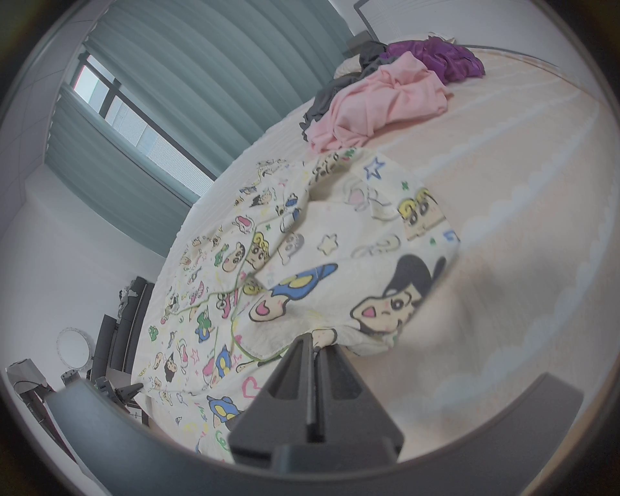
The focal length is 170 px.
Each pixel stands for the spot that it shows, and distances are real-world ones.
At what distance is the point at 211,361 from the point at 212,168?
5.754ft

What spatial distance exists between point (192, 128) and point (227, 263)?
1.608 m

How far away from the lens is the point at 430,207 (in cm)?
9.3

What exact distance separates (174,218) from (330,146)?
2.169 m

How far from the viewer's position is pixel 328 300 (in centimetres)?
8.5

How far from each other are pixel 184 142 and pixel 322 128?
1649 millimetres

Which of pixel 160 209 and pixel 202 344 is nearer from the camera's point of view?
pixel 202 344

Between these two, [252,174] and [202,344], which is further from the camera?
[252,174]

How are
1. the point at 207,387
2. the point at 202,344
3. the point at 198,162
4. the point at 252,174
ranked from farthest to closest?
the point at 198,162 > the point at 252,174 > the point at 202,344 > the point at 207,387

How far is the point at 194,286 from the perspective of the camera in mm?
302

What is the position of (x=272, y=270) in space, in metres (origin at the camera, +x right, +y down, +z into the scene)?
(-0.042, 0.025, 0.188)

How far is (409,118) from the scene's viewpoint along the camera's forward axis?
16.5 centimetres

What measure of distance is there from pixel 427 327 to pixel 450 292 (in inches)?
1.00

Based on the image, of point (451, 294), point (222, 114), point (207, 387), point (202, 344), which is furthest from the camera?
point (222, 114)

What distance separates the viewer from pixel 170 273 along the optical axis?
0.558m

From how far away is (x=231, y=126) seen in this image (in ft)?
3.757

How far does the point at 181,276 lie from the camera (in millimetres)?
389

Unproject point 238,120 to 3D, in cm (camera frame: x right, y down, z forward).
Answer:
(-59.4, -106.8, 111.9)

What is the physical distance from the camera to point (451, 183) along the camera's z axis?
4.33 inches

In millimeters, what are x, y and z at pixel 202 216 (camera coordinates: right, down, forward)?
(-473, -141, 659)

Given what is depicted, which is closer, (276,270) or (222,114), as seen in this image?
(276,270)

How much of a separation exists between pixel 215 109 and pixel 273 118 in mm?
499

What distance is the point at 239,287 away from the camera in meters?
0.202
